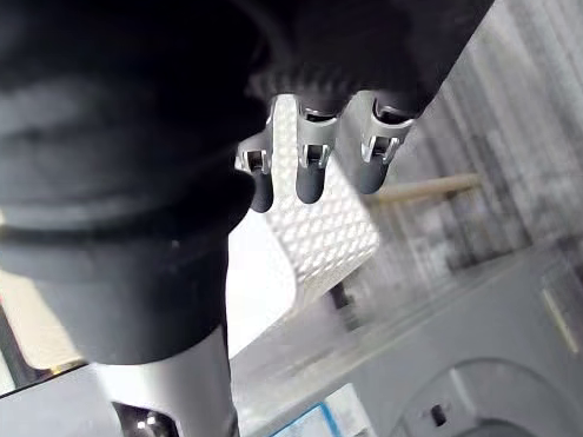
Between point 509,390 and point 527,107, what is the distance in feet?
1.442

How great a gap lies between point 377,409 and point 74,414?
0.585 meters

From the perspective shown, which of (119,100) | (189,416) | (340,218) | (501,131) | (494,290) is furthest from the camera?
(501,131)

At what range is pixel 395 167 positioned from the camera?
796mm

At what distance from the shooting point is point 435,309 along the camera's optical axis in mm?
387

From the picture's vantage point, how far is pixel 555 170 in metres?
0.560

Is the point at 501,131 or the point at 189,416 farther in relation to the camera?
the point at 501,131

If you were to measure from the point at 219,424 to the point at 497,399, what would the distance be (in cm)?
39.4

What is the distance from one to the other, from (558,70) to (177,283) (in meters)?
0.673

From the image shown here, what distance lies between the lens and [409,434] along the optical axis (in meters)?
0.288

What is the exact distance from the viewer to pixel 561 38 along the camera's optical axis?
0.527 meters

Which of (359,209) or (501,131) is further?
(501,131)

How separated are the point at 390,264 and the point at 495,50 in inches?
18.78

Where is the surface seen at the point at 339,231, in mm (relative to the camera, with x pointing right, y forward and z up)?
(43, 321, -12)

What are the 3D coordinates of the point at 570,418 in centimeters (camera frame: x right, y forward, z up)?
(33.2, 40.0, -23.8)

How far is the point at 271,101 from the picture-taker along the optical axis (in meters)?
0.088

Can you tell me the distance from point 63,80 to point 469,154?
721mm

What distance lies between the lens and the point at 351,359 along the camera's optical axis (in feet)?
1.033

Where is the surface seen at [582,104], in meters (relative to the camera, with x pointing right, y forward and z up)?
(0.419, 0.521, 0.164)

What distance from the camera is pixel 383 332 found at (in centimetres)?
36.6

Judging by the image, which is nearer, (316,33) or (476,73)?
(316,33)

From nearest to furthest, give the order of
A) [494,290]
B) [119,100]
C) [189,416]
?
[119,100]
[189,416]
[494,290]

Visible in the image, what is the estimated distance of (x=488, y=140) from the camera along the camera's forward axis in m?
0.632
